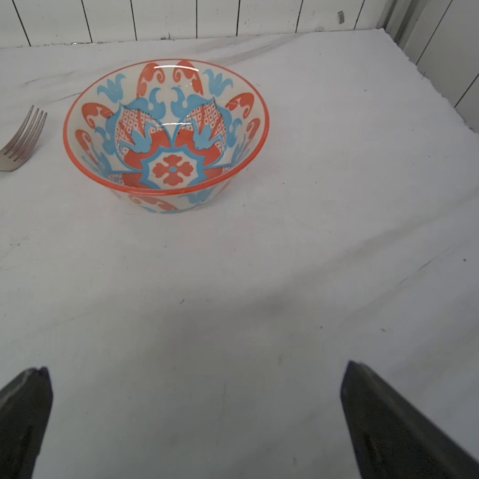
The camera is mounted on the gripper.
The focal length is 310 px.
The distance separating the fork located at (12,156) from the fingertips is 8.8 in.
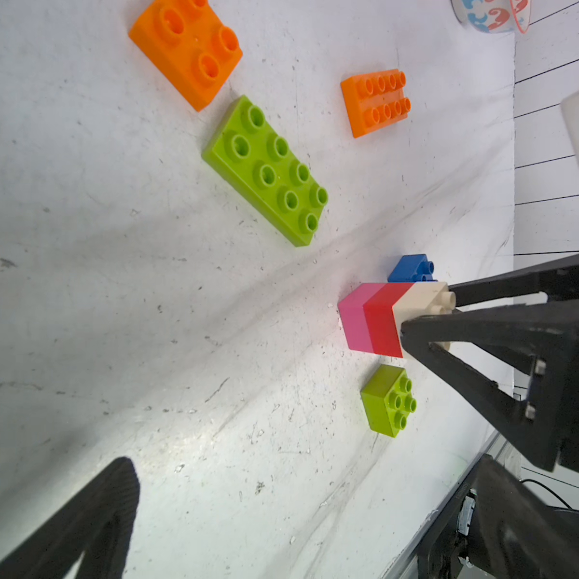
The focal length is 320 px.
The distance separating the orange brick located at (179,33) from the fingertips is 5.7 in.
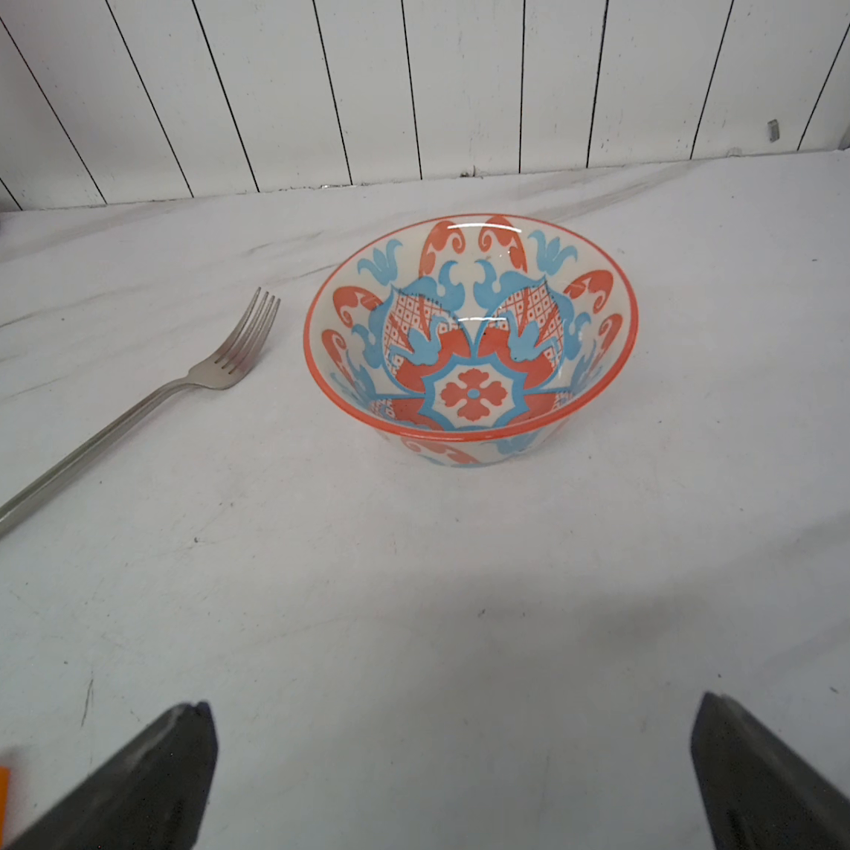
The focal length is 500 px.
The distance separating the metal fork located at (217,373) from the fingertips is 8.7 in.
